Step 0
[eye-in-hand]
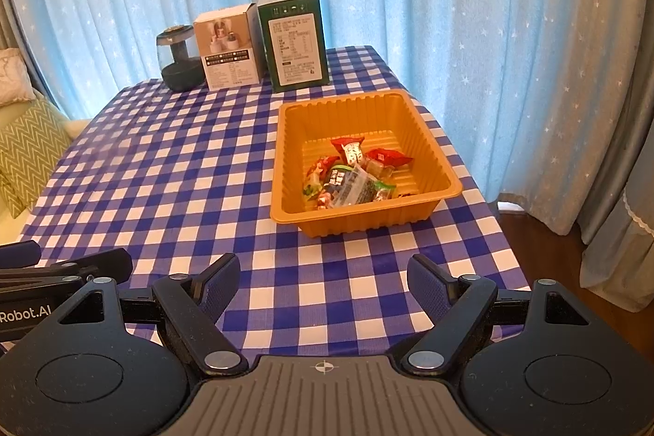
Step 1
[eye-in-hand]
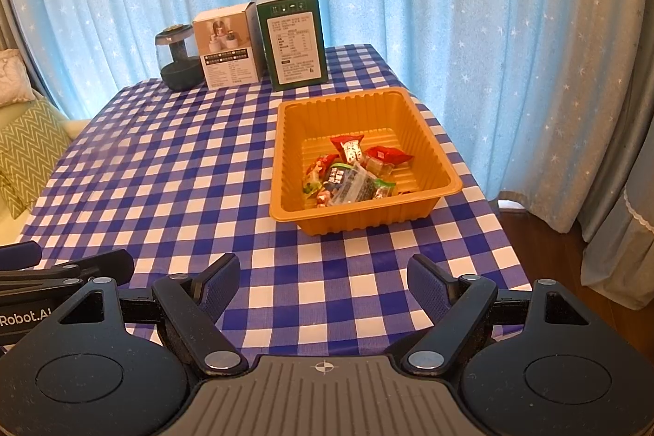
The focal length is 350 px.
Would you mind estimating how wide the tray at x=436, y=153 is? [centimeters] 21.8 centimetres
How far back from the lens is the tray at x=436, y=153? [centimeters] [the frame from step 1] 42.2 centimetres
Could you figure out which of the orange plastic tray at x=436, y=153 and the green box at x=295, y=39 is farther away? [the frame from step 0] the green box
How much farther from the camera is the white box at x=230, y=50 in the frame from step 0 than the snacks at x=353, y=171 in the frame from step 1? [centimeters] 31.1 centimetres
